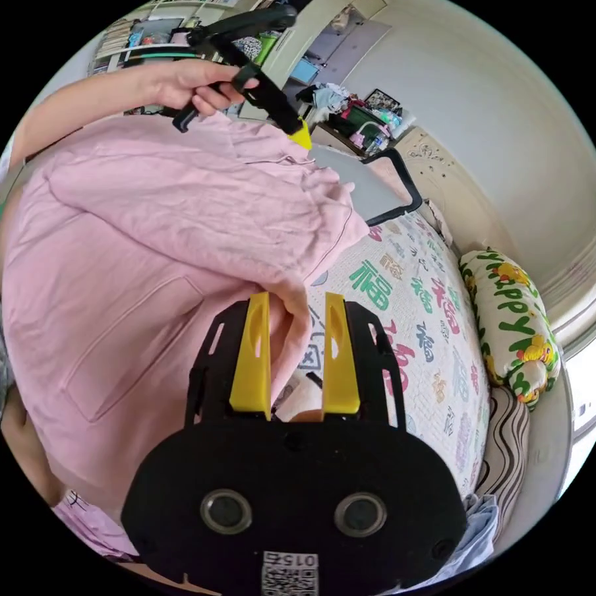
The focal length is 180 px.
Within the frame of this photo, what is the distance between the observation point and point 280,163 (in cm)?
35.9

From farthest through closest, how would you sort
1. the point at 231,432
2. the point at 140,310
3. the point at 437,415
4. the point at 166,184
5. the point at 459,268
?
the point at 459,268 → the point at 437,415 → the point at 166,184 → the point at 140,310 → the point at 231,432

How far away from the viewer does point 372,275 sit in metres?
0.358

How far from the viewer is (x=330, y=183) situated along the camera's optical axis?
0.406 meters

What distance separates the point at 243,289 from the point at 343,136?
1888 mm

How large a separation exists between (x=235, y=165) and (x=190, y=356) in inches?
12.24

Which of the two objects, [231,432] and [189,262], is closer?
[231,432]

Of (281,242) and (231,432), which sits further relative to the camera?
(281,242)

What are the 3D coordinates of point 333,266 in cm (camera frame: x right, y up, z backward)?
(6.2, 5.4, -31.0)

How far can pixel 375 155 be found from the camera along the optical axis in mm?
1043

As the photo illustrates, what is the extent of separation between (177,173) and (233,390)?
11.35 inches

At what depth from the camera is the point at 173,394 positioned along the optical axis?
121 mm

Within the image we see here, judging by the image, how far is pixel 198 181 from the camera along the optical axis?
0.208 m

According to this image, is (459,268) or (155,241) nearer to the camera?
(155,241)

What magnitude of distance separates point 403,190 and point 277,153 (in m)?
1.174

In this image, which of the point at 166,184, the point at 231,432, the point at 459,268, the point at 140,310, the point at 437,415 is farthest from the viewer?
the point at 459,268

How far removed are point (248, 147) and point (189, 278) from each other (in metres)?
0.381

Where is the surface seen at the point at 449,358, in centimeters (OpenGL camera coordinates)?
(41.6, -16.6, -38.8)

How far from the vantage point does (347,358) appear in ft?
0.246

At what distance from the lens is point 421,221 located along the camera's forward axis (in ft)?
3.478

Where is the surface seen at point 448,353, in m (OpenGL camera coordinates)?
(0.413, -0.152, -0.393)

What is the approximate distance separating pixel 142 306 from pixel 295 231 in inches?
8.41

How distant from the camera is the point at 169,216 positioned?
0.530ft
